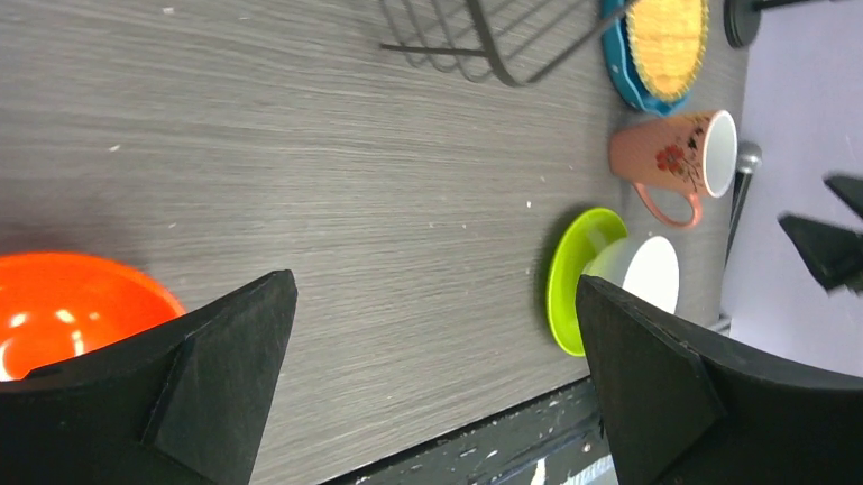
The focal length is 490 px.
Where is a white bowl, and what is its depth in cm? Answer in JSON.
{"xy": [635, 263], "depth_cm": 44.1}
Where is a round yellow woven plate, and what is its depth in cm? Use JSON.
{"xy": [668, 18], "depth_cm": 53.2}
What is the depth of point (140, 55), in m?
0.233
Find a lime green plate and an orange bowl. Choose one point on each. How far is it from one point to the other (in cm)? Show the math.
Lime green plate: at (595, 229), depth ≈ 49.7 cm
Orange bowl: at (56, 304), depth ≈ 20.4 cm
Gap in the image plane ≈ 32.2 cm
Depth gap = 49.7 − 20.4 = 29.3 cm
Distance = √(gap in the image plane² + depth gap²) = √(32.2² + 29.3²) = 43.5 cm
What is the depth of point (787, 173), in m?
0.759
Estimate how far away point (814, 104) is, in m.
0.728
